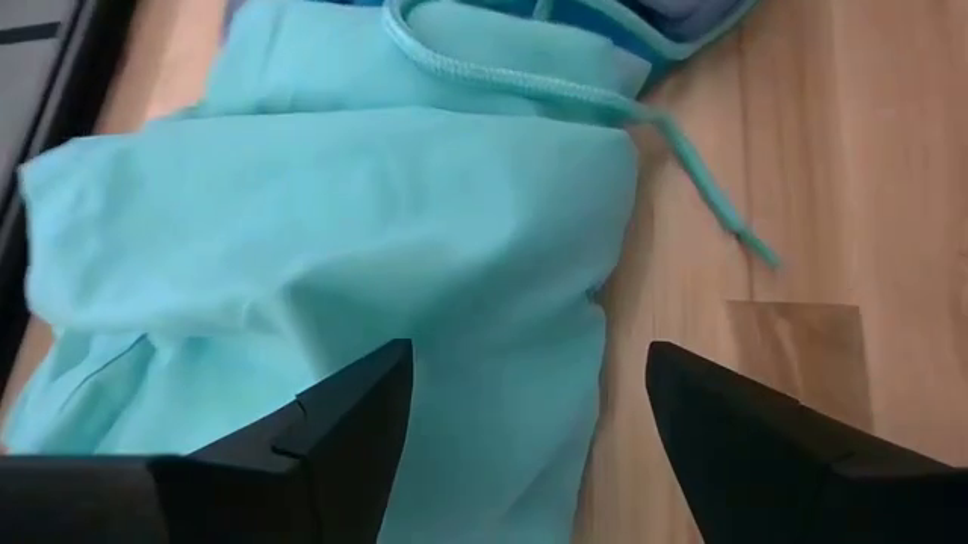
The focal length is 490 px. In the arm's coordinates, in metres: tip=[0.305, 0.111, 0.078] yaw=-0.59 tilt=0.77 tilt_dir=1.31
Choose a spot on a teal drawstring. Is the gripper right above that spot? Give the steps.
Teal drawstring: pixel (696, 182)
Where the gripper would land: (556, 381)
Gap right in the image ≈ 0.049 m
Gap up in the image ≈ 0.076 m
Image right, in the arm's axes = (cos(yaw), sin(yaw)) = (cos(-0.59), sin(-0.59)) = (0.831, -0.556)
Image up, in the arm's axes = (-sin(yaw), cos(yaw)) = (0.556, 0.831)
Move = gap right · image right + gap up · image up = 0.049 · (0.831, -0.556) + 0.076 · (0.556, 0.831) = (0.083, 0.036) m
New position = tip + move = (0.305, 0.111) + (0.083, 0.036) = (0.388, 0.147) m
Distance to move = √(0.083² + 0.036²) = 0.090 m
Lined up (within 0.02 m)? 0.090 ≥ 0.02, so no
